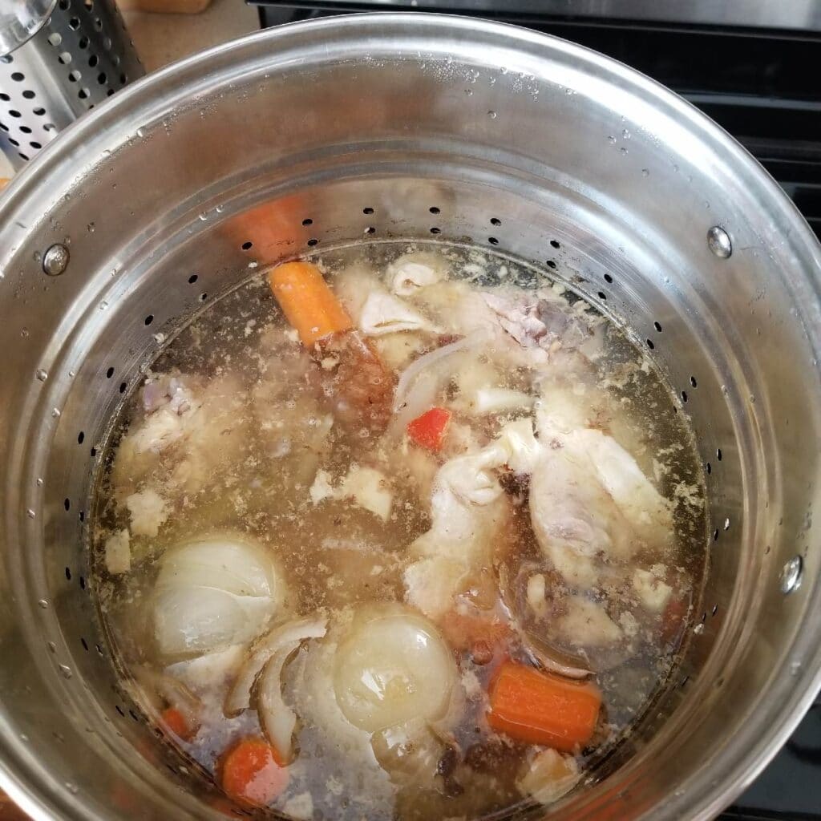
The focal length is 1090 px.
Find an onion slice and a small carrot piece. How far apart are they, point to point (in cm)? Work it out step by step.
Onion slice: pixel (275, 703), depth ≈ 46.9 cm
Small carrot piece: pixel (543, 708), depth ≈ 46.6 cm
Difference in the image plane ≈ 11.5 cm
Depth difference = 46.9 − 46.6 = 0.3 cm
Distance = √(difference in the image plane² + depth difference²) = √(11.5² + 0.3²) = 11.5 cm
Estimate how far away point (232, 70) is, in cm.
47.0
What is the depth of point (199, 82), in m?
0.47
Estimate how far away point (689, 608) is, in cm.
49.0
